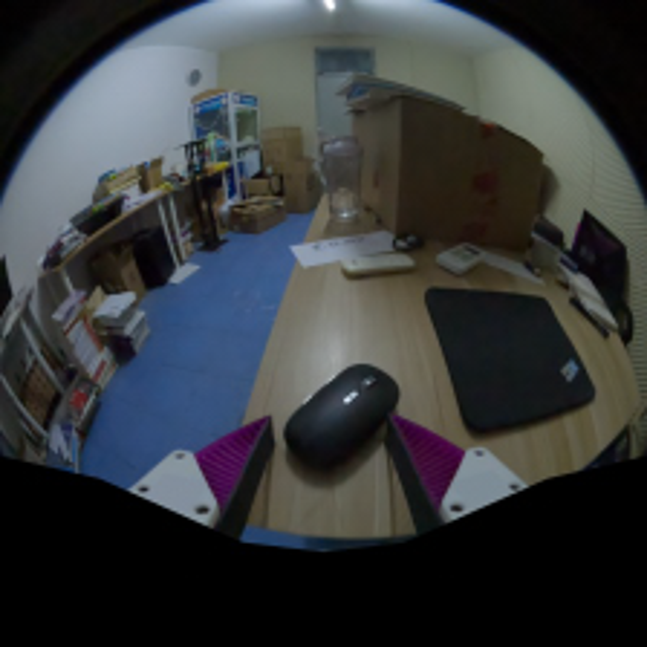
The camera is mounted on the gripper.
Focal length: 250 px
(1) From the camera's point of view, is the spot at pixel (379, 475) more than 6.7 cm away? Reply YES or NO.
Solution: YES
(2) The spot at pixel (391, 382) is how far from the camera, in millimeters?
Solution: I'd estimate 193 mm.
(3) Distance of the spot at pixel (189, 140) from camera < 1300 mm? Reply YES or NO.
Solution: NO
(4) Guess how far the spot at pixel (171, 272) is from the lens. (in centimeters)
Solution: About 189.1 cm.
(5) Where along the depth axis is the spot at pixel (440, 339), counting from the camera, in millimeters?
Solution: Looks like 262 mm.
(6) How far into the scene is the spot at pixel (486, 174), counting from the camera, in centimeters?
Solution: Around 37.1 cm.
